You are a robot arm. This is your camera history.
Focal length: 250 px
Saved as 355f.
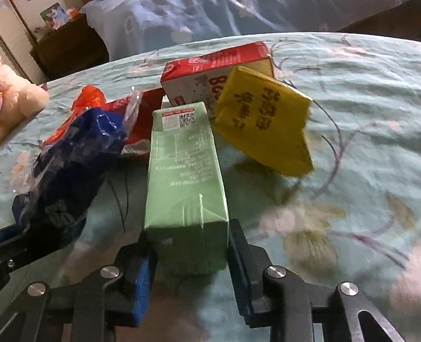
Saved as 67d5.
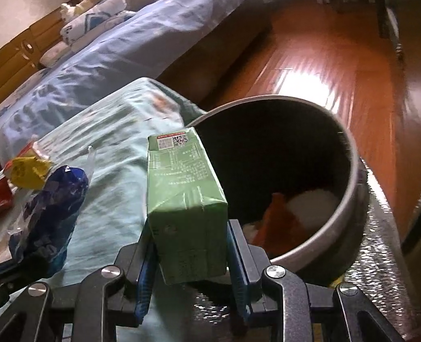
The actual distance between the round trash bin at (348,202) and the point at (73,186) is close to 0.186 metres.
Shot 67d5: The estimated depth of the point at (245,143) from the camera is 0.303 metres.
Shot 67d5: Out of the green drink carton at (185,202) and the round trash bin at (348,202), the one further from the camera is the round trash bin.
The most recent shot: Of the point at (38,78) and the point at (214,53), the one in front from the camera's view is the point at (214,53).
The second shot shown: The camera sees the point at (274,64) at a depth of 1.253 metres.
